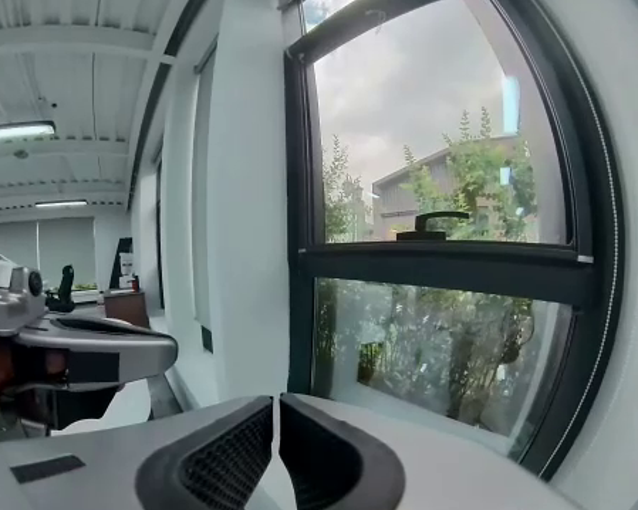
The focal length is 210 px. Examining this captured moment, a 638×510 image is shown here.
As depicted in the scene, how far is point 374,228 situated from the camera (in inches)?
24.31

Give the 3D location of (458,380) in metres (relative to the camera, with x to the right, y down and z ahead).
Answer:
(0.394, 0.317, 0.494)

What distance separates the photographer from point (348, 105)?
0.652 meters

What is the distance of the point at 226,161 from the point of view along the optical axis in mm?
533

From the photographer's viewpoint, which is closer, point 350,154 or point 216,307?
point 216,307

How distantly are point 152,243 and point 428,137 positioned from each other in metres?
3.102

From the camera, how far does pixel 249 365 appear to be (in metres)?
0.555

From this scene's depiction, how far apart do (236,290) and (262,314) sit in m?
0.114

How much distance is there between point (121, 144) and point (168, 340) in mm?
3809

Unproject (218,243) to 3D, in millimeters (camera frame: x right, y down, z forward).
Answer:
(-253, -34, 510)

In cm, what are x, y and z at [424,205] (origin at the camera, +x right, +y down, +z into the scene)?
(25.7, -12.4, 52.4)

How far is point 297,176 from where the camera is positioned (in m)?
0.680

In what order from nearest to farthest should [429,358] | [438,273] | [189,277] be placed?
[438,273]
[429,358]
[189,277]

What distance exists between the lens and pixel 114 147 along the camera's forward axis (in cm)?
213.0

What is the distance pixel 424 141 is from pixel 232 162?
49.6cm

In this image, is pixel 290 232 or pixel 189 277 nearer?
pixel 290 232

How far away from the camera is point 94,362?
0.059 meters

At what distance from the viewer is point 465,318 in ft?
1.631

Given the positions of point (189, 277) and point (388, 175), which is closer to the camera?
point (388, 175)

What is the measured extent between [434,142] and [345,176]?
267 mm

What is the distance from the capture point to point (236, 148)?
1.828 ft

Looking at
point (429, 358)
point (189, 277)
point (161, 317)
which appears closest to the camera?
point (429, 358)

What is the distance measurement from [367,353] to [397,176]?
0.541m
